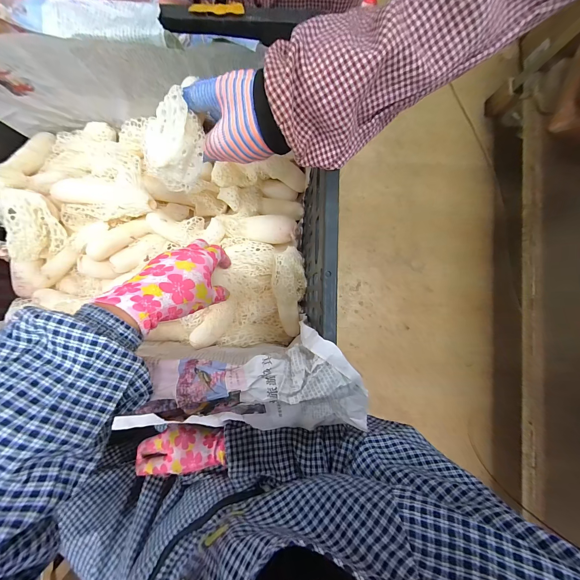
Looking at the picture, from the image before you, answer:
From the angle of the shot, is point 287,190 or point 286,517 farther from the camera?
point 287,190

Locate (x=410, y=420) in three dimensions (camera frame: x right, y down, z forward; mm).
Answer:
(394, 425, 874)

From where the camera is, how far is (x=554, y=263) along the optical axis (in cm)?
70.5

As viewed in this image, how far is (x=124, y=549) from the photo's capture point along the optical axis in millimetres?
416

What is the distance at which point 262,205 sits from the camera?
0.444m

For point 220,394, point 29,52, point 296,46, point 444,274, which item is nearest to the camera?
point 296,46

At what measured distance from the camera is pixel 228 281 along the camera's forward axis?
1.267 feet

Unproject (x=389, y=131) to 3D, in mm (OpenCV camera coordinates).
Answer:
(355, -566, 952)

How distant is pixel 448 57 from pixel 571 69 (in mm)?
989

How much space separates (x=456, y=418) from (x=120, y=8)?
3.684 feet

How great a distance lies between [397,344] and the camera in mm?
924

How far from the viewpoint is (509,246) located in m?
0.811

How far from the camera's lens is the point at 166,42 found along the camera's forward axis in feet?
0.845

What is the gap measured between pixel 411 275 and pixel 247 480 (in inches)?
31.99

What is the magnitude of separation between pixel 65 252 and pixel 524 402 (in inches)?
42.23

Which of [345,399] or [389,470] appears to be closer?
[389,470]

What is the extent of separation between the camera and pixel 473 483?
264 mm

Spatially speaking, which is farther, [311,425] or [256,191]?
[256,191]

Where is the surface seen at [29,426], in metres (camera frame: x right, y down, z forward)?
(-0.154, 0.081, 0.158)

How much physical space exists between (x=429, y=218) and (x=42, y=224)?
1.134 meters

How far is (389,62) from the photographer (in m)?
0.196

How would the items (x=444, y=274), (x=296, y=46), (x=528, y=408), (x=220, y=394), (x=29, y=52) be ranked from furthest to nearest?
1. (x=444, y=274)
2. (x=528, y=408)
3. (x=29, y=52)
4. (x=220, y=394)
5. (x=296, y=46)

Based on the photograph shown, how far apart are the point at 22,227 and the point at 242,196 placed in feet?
1.025
